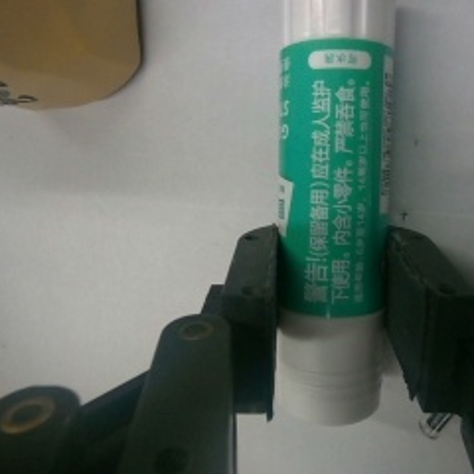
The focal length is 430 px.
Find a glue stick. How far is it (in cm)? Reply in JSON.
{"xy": [336, 56], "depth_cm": 7.3}
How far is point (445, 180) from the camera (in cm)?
9.9
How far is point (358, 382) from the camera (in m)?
0.086
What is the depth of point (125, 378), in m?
0.173
